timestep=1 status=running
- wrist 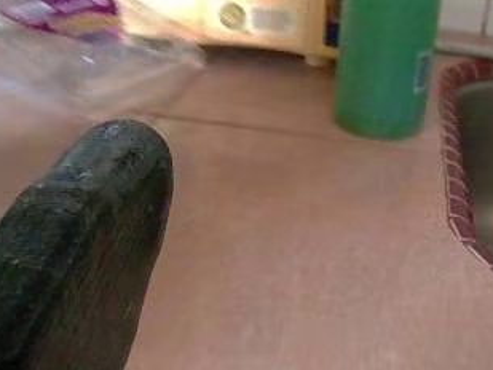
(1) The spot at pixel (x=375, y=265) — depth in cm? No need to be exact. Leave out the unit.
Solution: 28
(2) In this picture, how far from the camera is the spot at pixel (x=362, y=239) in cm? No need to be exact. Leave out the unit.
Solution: 29
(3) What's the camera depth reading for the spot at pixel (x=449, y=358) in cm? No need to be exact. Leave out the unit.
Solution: 23
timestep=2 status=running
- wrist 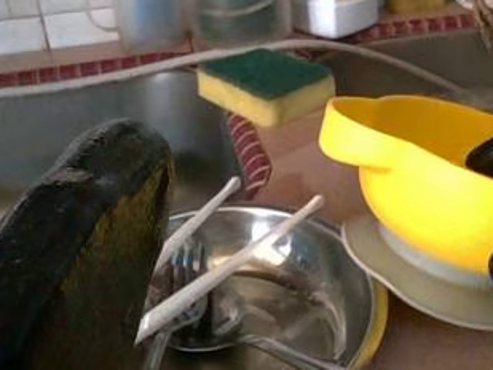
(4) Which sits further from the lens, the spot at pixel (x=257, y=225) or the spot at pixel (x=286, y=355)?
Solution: spot at pixel (x=257, y=225)
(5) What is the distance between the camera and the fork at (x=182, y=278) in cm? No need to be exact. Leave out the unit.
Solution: 29
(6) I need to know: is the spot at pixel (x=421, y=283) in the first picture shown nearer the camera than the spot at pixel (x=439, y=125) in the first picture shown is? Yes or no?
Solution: yes
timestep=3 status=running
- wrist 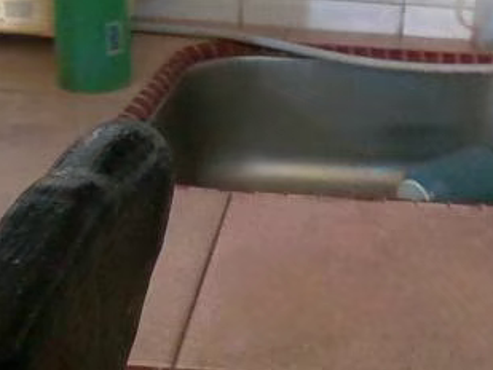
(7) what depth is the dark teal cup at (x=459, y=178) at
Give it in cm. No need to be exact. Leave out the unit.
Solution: 58
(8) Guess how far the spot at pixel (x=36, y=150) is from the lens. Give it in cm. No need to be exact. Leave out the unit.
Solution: 43
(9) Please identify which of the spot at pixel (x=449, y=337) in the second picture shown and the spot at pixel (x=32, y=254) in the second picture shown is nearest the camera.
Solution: spot at pixel (x=32, y=254) in the second picture shown
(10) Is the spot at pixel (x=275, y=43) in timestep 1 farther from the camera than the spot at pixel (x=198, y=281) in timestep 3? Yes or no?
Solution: yes
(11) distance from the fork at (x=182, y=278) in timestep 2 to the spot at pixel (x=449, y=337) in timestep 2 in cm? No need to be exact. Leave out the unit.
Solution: 12
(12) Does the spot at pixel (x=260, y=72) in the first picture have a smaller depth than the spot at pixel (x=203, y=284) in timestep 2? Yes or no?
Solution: no
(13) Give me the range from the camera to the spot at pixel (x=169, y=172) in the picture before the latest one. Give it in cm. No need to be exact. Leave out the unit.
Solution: 10
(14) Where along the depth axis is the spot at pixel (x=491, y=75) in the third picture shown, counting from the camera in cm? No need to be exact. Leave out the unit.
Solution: 62
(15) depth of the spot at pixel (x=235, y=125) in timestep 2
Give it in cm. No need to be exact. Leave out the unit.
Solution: 49
